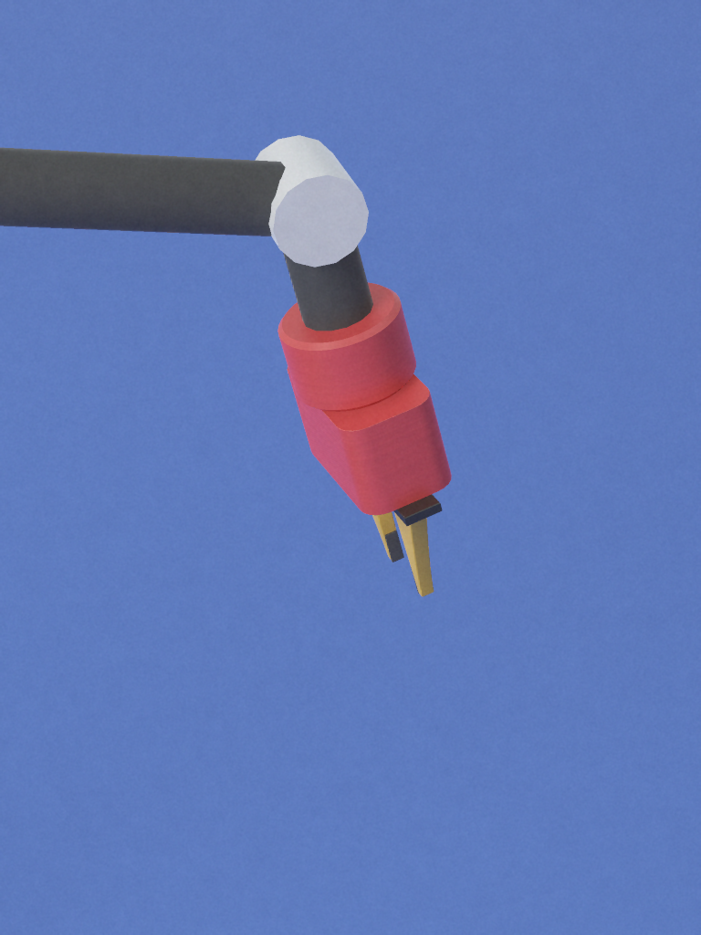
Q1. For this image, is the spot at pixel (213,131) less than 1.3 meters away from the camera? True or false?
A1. False.

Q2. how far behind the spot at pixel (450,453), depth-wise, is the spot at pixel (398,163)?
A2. ~0.56 meters.

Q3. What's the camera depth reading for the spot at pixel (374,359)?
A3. ~1.28 meters.

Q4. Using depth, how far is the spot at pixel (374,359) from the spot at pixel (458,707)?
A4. ~0.62 meters.

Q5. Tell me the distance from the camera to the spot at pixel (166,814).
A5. ~1.77 meters.

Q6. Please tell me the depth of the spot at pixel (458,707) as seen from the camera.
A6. ~1.85 meters.

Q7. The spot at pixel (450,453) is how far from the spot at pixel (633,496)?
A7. ~0.18 meters.

